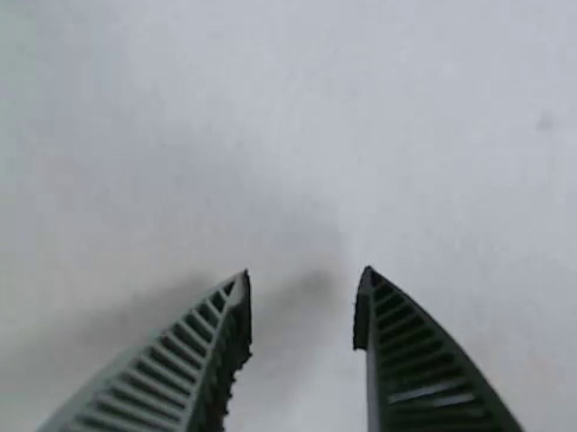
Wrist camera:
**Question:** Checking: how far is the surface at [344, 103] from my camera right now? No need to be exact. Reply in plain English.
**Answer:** Around 14 cm.

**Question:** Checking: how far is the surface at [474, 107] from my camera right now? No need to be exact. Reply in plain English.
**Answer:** I'd estimate 14 cm.

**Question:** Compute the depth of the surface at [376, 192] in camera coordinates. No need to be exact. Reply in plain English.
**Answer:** The camera is 14 cm from the surface at [376, 192].

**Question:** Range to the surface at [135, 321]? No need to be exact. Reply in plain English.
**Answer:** Its depth is about 13 cm.

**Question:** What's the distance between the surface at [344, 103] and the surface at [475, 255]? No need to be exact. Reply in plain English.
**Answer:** 5 cm

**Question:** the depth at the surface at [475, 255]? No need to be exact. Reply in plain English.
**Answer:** It's roughly 14 cm from the lens.

